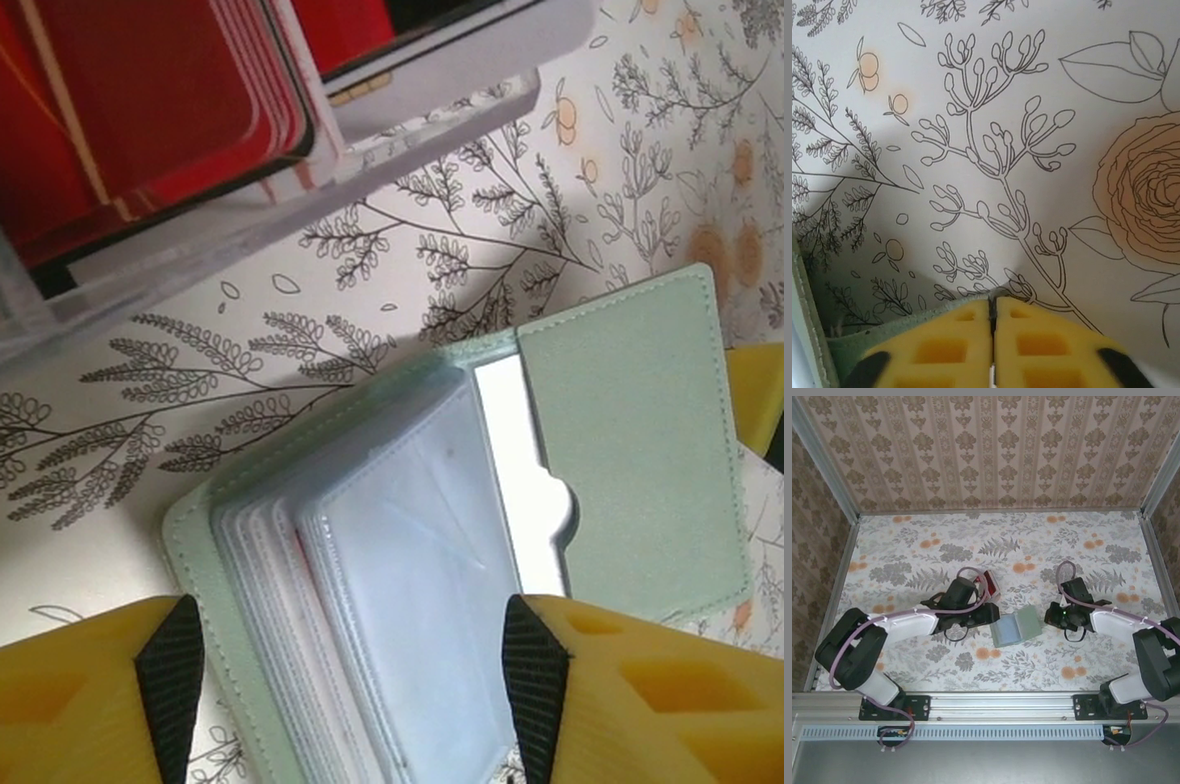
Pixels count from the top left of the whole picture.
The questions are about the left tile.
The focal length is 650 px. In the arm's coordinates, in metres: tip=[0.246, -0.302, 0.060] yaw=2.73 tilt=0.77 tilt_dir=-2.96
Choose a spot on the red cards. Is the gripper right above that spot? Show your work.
Red cards: at (171, 91)
Going straight down, the gripper lands at: (233, 564)
Error right in the picture ≈ -0.032 m
Error up in the picture ≈ 0.065 m
Picture right, in the arm's axes = (cos(yaw), sin(yaw)) = (cos(2.73), sin(2.73)) = (-0.916, 0.400)
Picture up, in the arm's axes = (-sin(yaw), cos(yaw)) = (-0.400, -0.916)
Move = error right × picture right + error up × picture up = -0.032 × (-0.916, 0.400) + 0.065 × (-0.400, -0.916) = (0.003, -0.072) m
New position = tip + move = (0.246, -0.302) + (0.003, -0.072) = (0.249, -0.374) m
Length of the move = √(0.003² + (-0.072)²) = 0.072 m
Lined up (within 0.02 m)? 0.072 ≥ 0.02, so no
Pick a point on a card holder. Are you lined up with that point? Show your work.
Card holder: at (467, 537)
Going straight down, the gripper lands at: (233, 564)
Error right in the picture ≈ 0.054 m
Error up in the picture ≈ -0.003 m
Picture right, in the arm's axes = (cos(yaw), sin(yaw)) = (cos(2.73), sin(2.73)) = (-0.916, 0.400)
Picture up, in the arm's axes = (-sin(yaw), cos(yaw)) = (-0.400, -0.916)
Move = error right × picture right + error up × picture up = 0.054 × (-0.916, 0.400) + (-0.003) × (-0.400, -0.916) = (-0.048, 0.024) m
New position = tip + move = (0.246, -0.302) + (-0.048, 0.024) = (0.198, -0.278) m
Length of the move = √((-0.048)² + 0.024²) = 0.054 m
Lined up (within 0.02 m)? 0.054 ≥ 0.02, so no
